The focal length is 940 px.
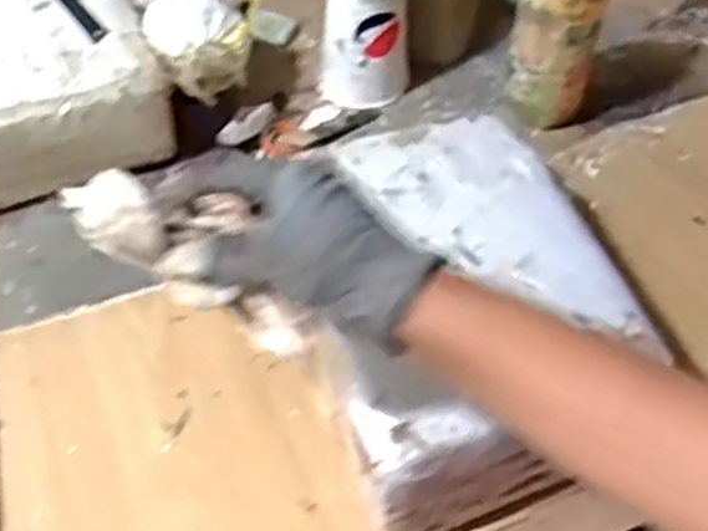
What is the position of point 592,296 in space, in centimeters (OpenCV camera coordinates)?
(15.0, 2.0, 60.3)

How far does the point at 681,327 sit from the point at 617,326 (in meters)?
0.188

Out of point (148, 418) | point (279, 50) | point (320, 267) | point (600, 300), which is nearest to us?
point (320, 267)

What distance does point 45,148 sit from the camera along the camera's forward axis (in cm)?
77.1

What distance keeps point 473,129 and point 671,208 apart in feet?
0.649

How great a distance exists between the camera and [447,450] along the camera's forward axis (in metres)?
0.537

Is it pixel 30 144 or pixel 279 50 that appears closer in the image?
pixel 30 144

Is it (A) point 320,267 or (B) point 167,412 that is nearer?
(A) point 320,267

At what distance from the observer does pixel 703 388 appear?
1.351 ft

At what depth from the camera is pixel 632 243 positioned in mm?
789

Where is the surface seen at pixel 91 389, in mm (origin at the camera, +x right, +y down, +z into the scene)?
(-195, 93, 688)

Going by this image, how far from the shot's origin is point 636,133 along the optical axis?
884 mm

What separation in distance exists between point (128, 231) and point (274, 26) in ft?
1.887

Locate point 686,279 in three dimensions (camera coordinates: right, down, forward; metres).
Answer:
(0.261, 0.011, 0.760)

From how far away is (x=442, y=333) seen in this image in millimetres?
415

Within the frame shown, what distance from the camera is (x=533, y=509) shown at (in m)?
0.623

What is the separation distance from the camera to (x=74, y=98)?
77.1 centimetres

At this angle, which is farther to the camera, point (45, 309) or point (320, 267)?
point (45, 309)

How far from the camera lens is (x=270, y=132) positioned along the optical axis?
0.875m

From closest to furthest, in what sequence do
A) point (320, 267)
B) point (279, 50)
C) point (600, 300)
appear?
point (320, 267), point (600, 300), point (279, 50)

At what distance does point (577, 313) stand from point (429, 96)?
0.404 metres

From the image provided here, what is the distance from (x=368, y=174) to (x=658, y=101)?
388 mm

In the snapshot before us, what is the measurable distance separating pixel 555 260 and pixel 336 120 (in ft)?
1.099
